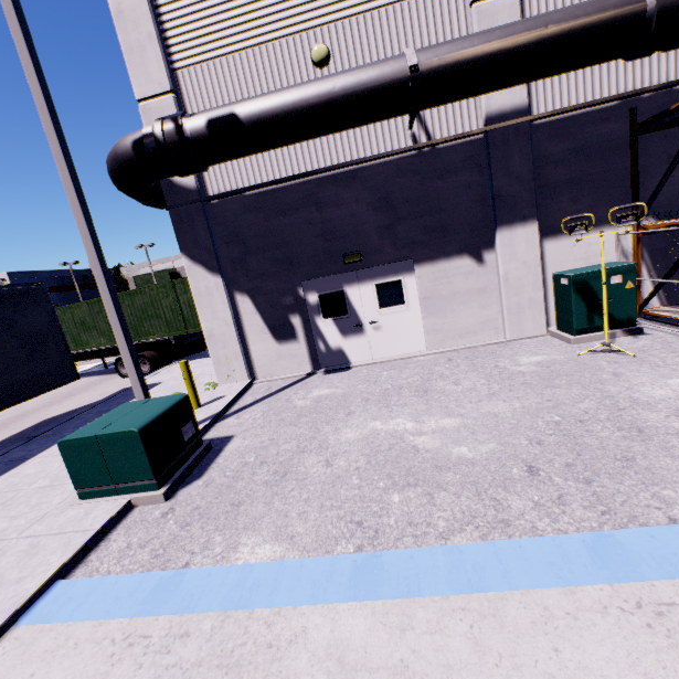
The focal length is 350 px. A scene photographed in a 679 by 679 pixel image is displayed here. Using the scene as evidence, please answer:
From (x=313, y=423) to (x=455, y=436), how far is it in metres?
2.64

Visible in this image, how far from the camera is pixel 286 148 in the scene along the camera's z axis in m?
8.80

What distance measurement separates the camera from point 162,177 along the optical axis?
26.8 ft

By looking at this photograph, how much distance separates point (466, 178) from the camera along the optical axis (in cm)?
856

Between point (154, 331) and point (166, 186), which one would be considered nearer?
point (166, 186)

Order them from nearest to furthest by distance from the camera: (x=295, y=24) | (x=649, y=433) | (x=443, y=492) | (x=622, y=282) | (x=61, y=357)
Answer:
(x=443, y=492) → (x=649, y=433) → (x=622, y=282) → (x=295, y=24) → (x=61, y=357)

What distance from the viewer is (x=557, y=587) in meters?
2.69

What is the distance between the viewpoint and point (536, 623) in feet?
8.12

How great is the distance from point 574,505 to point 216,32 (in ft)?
37.4

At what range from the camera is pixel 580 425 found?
190 inches

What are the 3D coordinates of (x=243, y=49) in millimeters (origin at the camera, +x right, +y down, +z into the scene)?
(-2278, -6866, 8412)

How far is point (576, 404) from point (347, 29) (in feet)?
30.2

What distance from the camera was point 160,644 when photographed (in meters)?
2.88

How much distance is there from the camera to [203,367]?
1314 centimetres

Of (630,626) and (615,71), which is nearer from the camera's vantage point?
(630,626)

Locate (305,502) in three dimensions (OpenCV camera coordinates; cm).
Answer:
(-43, 203, 437)

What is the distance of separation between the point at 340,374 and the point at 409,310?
2.50 meters

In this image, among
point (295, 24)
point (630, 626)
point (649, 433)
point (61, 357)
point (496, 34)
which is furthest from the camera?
point (61, 357)

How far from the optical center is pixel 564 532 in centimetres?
320

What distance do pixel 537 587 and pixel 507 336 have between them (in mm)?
7250

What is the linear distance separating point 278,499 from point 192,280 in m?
6.97

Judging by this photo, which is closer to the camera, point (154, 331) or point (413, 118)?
point (413, 118)

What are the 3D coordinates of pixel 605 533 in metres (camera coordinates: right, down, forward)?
(2.31, 1.69, 3.06)
